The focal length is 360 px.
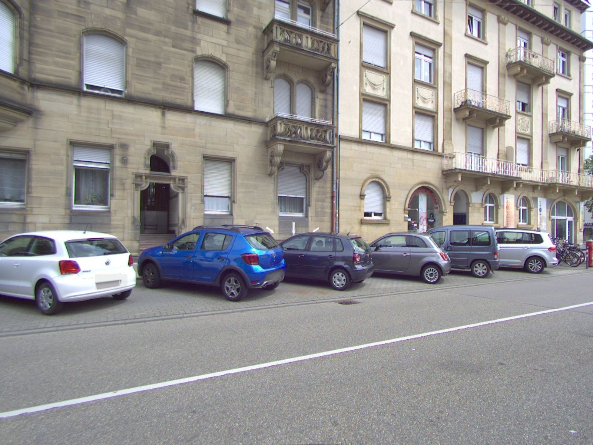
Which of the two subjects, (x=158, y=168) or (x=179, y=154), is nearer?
(x=179, y=154)

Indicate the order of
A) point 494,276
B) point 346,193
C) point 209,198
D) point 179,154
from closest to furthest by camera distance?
point 494,276
point 179,154
point 209,198
point 346,193

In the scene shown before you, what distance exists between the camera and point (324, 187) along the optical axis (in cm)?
1657

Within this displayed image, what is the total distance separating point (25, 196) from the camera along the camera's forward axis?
37.9ft

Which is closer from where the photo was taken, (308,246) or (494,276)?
(308,246)

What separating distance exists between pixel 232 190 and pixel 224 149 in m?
1.57

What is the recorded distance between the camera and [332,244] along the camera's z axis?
1004 cm

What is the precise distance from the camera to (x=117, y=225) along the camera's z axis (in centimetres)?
1266

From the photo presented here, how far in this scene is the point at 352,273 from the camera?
9.69 m

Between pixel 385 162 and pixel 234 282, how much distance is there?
40.4ft

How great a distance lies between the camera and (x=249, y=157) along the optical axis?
14.8m

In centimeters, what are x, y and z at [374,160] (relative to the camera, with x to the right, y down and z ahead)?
(387, -293, 1783)

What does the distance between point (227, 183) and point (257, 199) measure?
132 cm

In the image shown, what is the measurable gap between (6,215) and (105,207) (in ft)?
8.54

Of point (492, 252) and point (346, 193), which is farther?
point (346, 193)

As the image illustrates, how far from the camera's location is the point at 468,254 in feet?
41.3

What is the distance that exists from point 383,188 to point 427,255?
296 inches

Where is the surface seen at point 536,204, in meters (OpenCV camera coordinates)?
(16.76, -1.22, 24.59)

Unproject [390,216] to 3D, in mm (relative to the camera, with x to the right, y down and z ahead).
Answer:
(4825, -315, 18366)

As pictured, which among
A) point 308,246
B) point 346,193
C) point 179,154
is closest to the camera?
point 308,246

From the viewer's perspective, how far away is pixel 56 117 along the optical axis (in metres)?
12.0

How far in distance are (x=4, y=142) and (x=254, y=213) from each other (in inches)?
318

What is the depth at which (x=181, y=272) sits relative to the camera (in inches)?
353
